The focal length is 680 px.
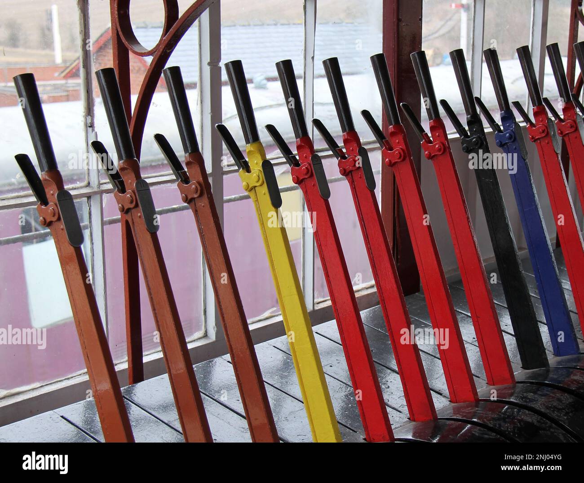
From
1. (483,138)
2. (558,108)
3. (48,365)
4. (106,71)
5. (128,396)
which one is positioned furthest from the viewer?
(558,108)

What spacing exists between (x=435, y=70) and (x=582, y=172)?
251 centimetres

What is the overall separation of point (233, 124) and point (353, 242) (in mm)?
1503

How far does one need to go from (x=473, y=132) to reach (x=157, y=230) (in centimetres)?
124

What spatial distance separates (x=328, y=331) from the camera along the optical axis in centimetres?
367

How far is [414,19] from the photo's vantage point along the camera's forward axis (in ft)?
13.2

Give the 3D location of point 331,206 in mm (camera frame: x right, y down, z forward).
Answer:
(310, -269, 5324)

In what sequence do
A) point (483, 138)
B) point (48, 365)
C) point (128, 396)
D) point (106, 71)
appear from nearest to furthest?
point (106, 71)
point (483, 138)
point (128, 396)
point (48, 365)

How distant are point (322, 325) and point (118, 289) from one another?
112 centimetres

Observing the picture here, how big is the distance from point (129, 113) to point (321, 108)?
1761mm

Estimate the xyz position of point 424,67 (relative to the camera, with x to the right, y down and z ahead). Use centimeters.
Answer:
(43, -56, 221)

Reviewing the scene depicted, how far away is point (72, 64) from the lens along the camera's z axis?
317 centimetres

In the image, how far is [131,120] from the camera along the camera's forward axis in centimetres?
280

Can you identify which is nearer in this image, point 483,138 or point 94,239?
point 483,138

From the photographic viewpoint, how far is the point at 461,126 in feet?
7.74

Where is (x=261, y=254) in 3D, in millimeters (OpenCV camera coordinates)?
(-225, 95, 5000)

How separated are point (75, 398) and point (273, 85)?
2.13 metres

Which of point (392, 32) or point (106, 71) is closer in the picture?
point (106, 71)

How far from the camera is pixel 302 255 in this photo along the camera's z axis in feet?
13.8

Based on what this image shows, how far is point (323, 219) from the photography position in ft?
6.47

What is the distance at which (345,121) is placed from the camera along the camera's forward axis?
2066 millimetres

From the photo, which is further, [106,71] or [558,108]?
[558,108]

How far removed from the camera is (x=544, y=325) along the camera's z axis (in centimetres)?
363
